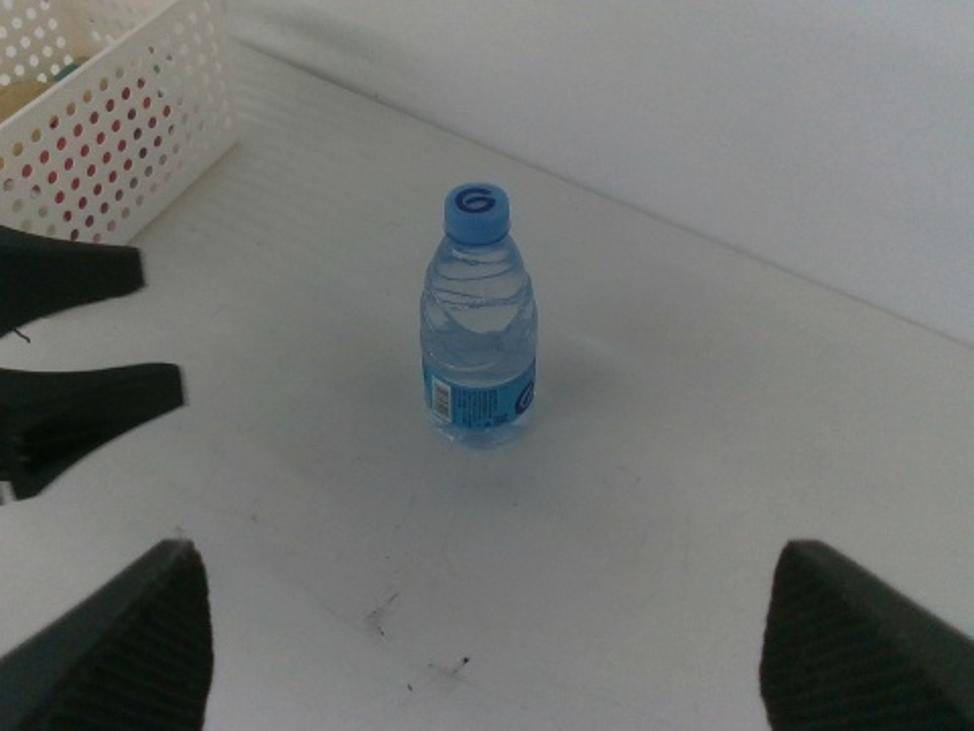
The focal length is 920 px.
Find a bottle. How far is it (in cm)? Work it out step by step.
Position in the image: (475, 301)
Endpoints: (421, 314), (536, 314)
Size in pixels = 536 - 421 = 115 px
True size ≈ 6.1 cm
Depth = focal length · true size / size in pixels = 920 · 6.1 / 115 = 48.8 cm
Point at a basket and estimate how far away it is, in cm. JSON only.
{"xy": [76, 171], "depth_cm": 58.7}
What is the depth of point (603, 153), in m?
0.68
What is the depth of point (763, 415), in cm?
57.7
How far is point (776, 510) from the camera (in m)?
0.53
